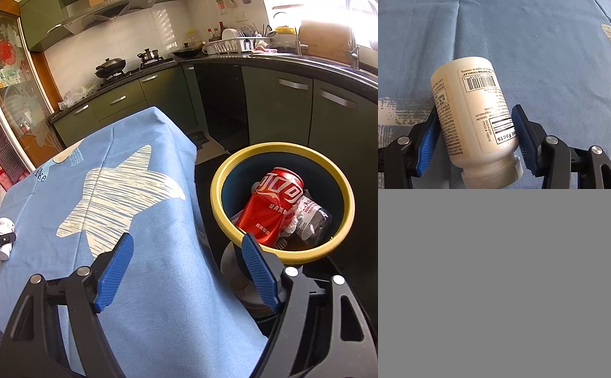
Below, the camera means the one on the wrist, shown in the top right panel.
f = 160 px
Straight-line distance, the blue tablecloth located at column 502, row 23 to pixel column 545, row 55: 6.4 centimeters.
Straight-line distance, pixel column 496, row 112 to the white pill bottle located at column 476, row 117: 1.3 centimeters.
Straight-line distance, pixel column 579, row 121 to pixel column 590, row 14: 19.1 centimeters.
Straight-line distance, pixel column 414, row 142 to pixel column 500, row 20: 16.4 centimeters.
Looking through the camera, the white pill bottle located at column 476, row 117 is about 9.0 centimeters away.
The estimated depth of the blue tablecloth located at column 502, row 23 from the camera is 18.0 centimeters.
